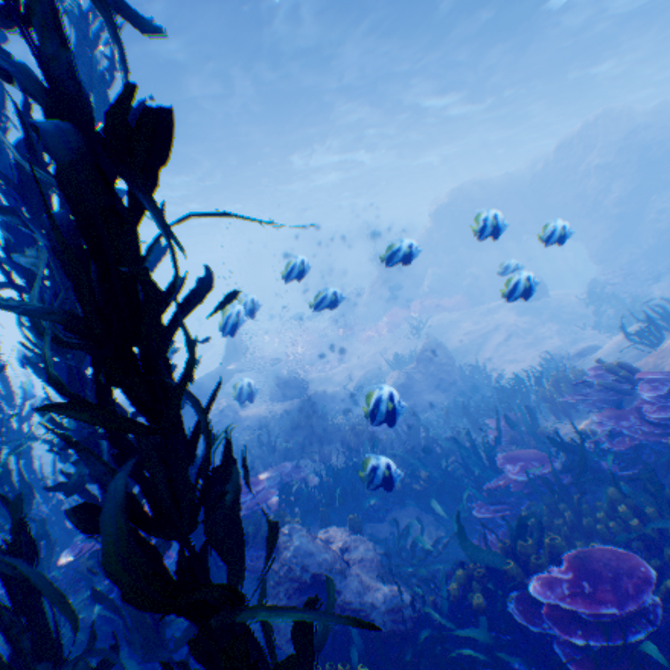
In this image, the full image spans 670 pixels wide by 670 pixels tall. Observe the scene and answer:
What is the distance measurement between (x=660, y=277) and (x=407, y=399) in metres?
11.9

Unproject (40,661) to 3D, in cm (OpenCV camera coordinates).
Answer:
(-151, 168, 239)

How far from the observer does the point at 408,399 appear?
1580 cm

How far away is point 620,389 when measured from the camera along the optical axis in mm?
8134

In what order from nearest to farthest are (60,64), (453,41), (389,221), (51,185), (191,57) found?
(60,64), (51,185), (191,57), (453,41), (389,221)

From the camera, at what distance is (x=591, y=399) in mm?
8703

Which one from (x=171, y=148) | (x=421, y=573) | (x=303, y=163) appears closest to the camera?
(x=171, y=148)

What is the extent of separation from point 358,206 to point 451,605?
51307 mm

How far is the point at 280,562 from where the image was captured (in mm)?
5443

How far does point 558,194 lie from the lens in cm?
2675

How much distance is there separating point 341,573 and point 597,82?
109 ft

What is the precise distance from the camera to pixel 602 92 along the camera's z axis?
31.3 meters

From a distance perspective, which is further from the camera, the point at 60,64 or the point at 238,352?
the point at 238,352

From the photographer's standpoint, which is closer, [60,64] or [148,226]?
[60,64]

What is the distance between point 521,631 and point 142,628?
364 cm

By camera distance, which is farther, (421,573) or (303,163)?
(303,163)

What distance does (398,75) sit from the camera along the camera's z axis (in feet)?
73.1

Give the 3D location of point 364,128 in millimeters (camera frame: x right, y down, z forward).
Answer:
(1717, -11375, 28492)

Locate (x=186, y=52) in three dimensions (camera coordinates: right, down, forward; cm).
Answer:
(-479, -906, 1696)

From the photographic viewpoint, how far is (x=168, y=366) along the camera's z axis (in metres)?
2.09

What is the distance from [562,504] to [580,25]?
72.7ft

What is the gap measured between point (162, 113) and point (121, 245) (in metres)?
0.47

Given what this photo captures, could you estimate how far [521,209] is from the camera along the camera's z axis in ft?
93.2
